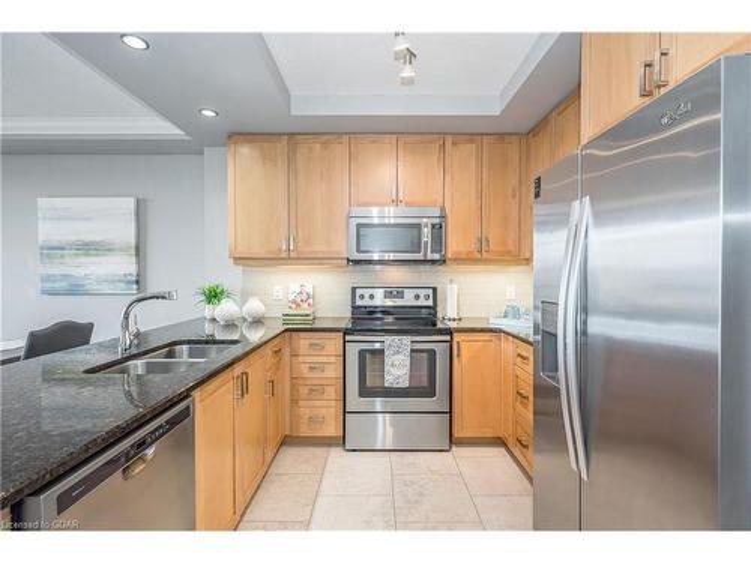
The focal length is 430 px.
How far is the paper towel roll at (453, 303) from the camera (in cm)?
357.0
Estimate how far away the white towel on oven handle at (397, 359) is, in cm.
304.9
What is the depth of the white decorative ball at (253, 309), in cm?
332.6
